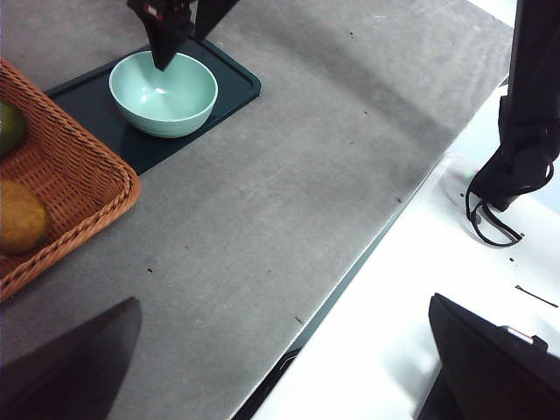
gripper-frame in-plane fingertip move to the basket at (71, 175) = left by 8.9 in; down by 1.6 in
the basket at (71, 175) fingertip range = 14.9 in
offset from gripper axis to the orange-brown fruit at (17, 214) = left by 9.2 in; down by 2.1 in
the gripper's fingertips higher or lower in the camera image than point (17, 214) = lower
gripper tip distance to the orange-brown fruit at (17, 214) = 12.7 in
